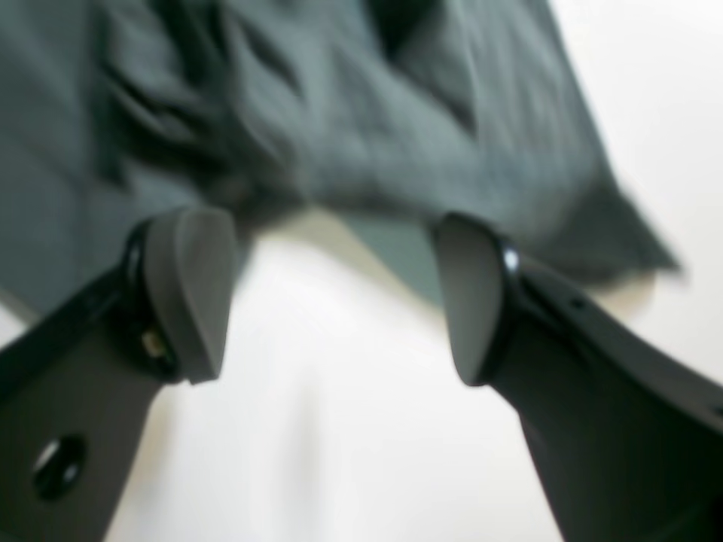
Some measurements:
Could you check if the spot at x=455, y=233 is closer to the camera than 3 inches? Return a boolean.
false

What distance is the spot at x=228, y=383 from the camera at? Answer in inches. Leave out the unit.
7.1

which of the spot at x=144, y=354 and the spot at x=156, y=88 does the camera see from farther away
spot at x=156, y=88

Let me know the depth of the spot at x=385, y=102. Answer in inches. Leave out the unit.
8.0

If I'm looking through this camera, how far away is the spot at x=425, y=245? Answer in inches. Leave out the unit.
8.2

